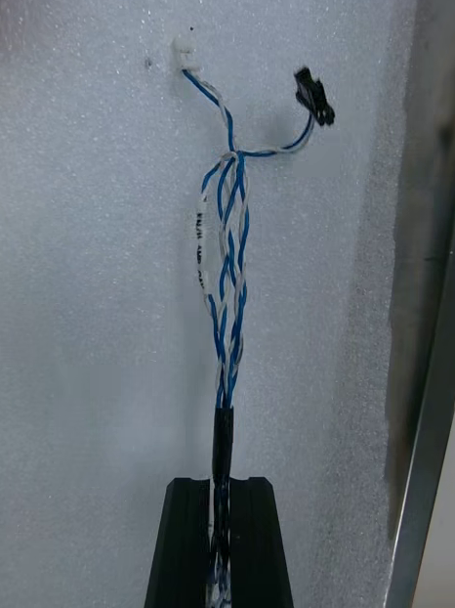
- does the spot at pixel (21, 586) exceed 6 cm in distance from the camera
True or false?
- True
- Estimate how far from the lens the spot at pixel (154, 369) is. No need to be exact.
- 12 cm
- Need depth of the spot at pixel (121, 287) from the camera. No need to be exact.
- 11 cm
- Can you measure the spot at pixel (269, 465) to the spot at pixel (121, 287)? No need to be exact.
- 8 cm
